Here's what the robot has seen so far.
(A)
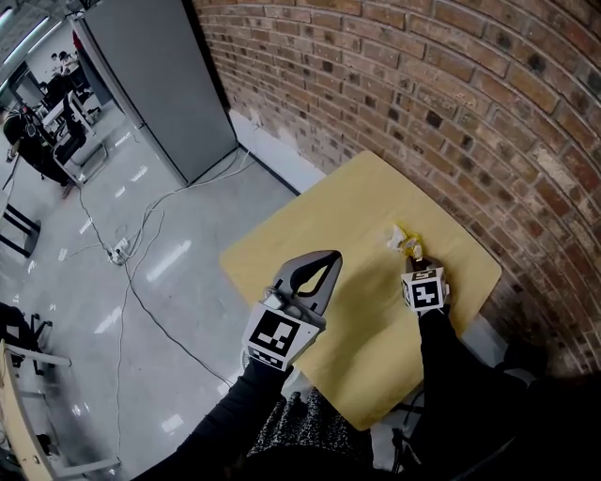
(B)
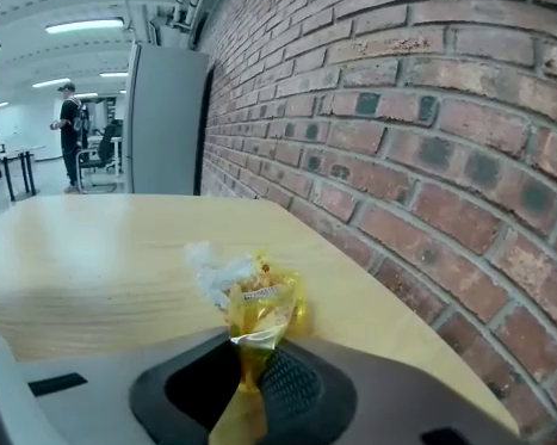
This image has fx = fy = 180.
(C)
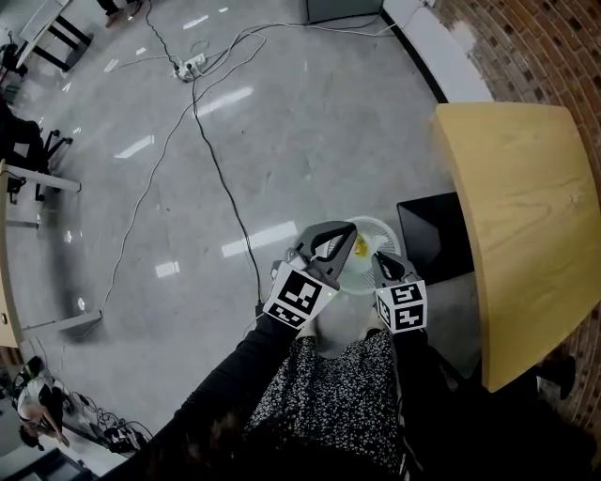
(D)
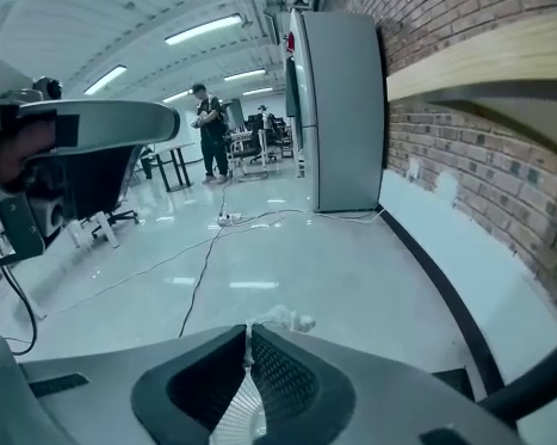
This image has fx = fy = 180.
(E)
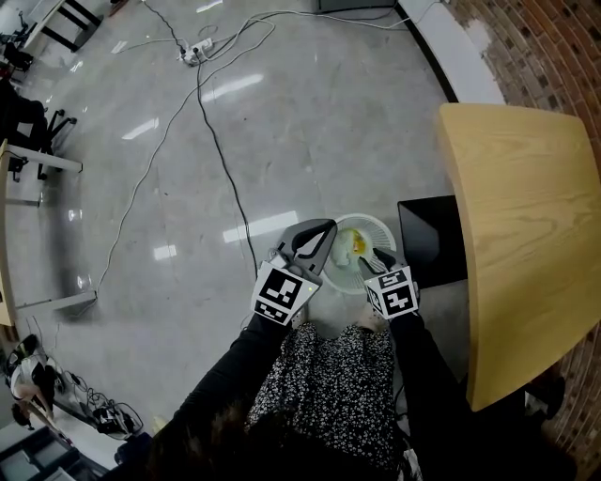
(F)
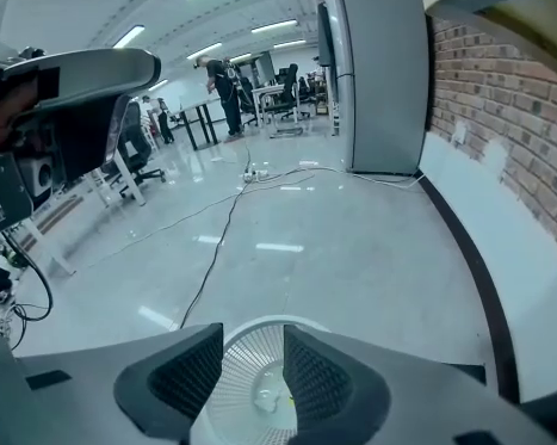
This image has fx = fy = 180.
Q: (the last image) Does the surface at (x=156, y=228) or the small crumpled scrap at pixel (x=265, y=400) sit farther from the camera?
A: The surface at (x=156, y=228).
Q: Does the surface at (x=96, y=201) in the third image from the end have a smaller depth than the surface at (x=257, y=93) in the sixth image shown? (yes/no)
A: Yes.
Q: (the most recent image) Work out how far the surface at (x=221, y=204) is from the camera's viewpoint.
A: Approximately 122 centimeters.
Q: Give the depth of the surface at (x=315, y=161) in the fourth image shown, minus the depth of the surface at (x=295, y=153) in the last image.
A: -57 centimeters.
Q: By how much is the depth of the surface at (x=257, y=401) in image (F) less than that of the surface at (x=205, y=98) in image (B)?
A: 90 centimeters.
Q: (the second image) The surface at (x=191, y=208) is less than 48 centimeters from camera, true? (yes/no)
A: Yes.
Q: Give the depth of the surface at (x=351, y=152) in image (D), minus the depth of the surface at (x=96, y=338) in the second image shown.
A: 120 centimeters.
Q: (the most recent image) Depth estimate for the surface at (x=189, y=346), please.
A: Approximately 7 centimeters.
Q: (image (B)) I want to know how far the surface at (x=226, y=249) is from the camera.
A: Approximately 23 centimeters.
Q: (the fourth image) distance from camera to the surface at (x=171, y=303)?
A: Approximately 75 centimeters.
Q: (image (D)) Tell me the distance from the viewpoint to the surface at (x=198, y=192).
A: Approximately 252 centimeters.
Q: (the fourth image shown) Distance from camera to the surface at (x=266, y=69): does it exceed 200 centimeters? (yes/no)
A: Yes.
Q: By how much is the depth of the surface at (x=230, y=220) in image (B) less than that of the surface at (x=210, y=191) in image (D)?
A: 220 centimeters.
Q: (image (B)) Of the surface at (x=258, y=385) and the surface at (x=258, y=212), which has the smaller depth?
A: The surface at (x=258, y=385).
